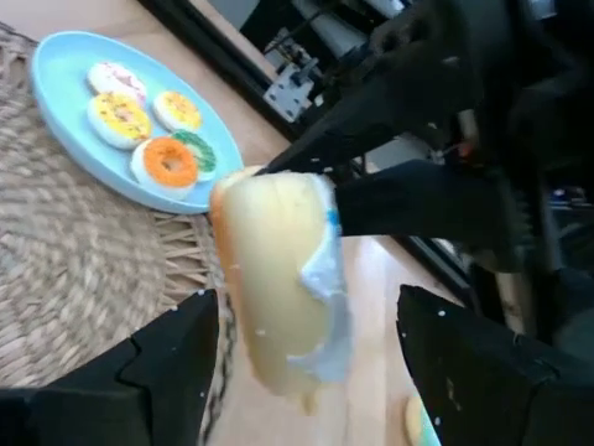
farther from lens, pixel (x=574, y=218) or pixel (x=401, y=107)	pixel (x=574, y=218)
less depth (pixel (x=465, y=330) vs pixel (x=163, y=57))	pixel (x=465, y=330)
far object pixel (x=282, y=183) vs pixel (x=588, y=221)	pixel (x=588, y=221)
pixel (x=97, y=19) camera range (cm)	38
